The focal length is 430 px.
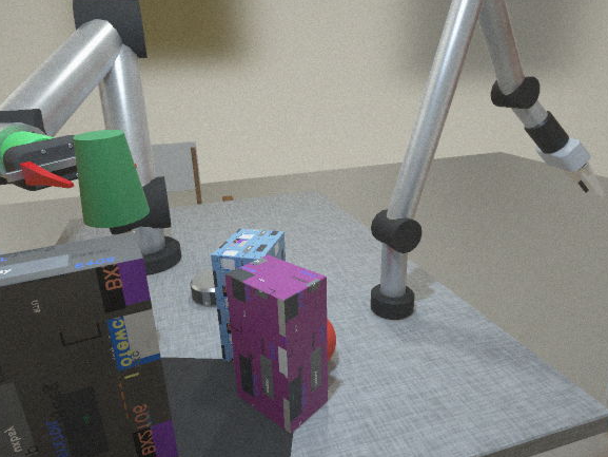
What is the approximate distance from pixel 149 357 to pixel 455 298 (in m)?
0.58

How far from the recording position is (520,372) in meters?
0.57

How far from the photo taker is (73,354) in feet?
0.95

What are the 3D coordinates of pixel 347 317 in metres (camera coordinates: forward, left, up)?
(0.707, -0.071, -0.146)

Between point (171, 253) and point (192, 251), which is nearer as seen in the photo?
point (171, 253)

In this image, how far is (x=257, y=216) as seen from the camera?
1187 mm

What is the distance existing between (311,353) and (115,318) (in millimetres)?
242

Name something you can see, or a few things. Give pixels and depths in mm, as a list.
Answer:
- box [279,339]: 446 mm
- cup [108,179]: 456 mm

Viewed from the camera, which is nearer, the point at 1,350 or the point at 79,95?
the point at 1,350

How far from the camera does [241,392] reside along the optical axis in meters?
0.53

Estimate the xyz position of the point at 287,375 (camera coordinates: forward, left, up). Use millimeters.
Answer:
(455, 18, -156)

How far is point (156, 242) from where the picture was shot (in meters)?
0.89

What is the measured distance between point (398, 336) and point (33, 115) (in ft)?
2.05

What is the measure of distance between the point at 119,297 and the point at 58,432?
11.0 cm

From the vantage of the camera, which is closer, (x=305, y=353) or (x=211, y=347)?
(x=305, y=353)

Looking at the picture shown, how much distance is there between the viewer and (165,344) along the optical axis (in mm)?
648

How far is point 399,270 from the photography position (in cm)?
67.8

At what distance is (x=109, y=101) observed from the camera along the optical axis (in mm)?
818
